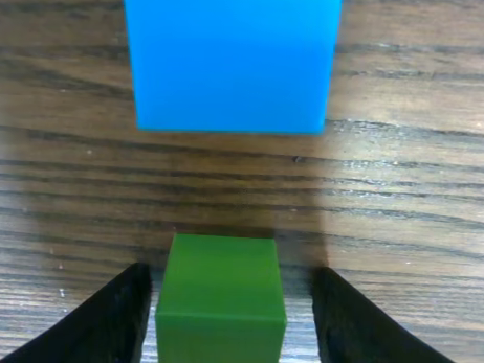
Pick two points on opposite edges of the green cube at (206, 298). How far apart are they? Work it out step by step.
Real span: about 2.6 cm
Opposite edges: (159, 298), (283, 298)
Apparent span = 283 - 159 = 124 px
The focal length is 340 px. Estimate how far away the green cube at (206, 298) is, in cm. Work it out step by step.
Distance from the camera = focal length * real span / apparent span = 340 * 2.6 / 124 = 7.1 cm
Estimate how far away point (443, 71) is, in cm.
7.0
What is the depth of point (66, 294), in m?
0.10
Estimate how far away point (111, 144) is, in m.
0.08
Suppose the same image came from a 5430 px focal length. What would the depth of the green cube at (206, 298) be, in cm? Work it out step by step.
Distance from the camera = focal length * real span / apparent span = 5430 * 2.6 / 124 = 113.9 cm
